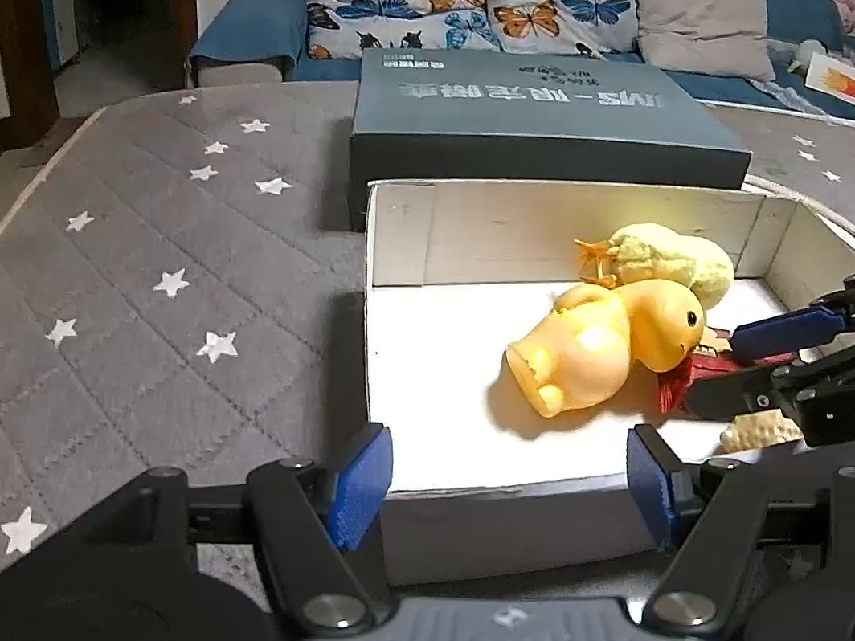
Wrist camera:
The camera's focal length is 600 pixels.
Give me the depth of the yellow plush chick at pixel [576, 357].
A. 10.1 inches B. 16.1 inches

A. 10.1 inches

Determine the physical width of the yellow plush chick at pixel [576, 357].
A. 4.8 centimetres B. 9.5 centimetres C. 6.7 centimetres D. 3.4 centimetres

A. 4.8 centimetres

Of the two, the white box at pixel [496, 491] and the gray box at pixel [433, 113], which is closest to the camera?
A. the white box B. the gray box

A. the white box

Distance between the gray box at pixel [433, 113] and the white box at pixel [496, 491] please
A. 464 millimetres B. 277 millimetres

B. 277 millimetres

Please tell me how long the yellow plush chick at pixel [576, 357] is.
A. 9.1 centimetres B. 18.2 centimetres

A. 9.1 centimetres

